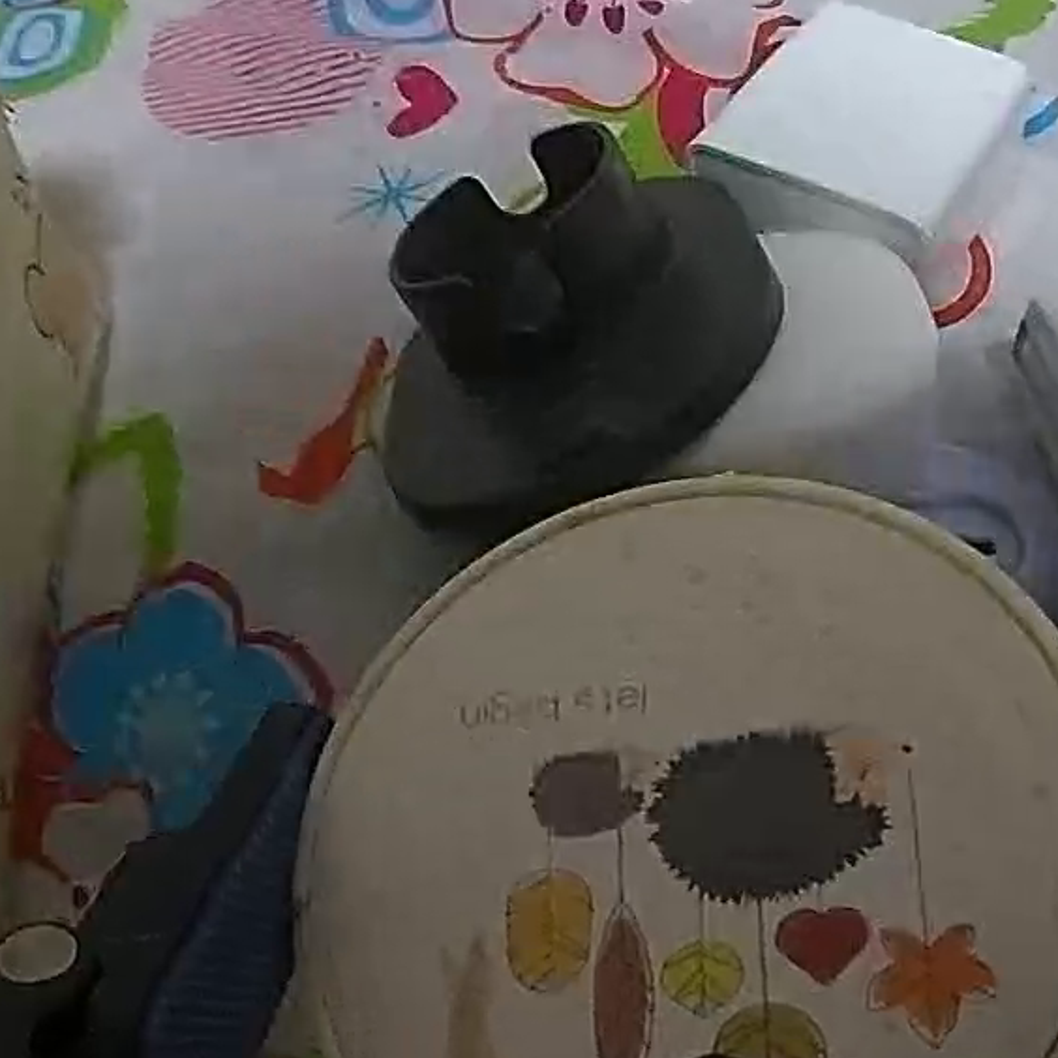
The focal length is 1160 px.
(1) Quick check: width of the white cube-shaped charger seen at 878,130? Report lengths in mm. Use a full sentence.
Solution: Side to side, the width of the white cube-shaped charger seen at 878,130 is about 41 millimetres.
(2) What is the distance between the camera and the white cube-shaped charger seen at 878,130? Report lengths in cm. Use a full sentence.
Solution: From the viewpoint of this photo, the white cube-shaped charger seen at 878,130 is 16.4 centimetres away.
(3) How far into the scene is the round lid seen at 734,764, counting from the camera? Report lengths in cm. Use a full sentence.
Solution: The distance between the lens and the round lid seen at 734,764 is 9.5 centimetres.
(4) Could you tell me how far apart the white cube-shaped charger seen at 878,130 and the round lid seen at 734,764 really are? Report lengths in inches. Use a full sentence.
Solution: From the white cube-shaped charger seen at 878,130 to the round lid seen at 734,764 it is 4.0 inches.
